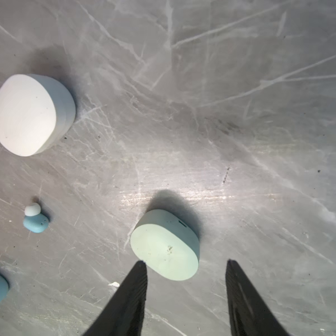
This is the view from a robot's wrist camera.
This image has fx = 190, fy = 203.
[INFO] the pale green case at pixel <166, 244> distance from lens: 14.2 cm.
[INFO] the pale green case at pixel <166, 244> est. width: 5.7 cm.
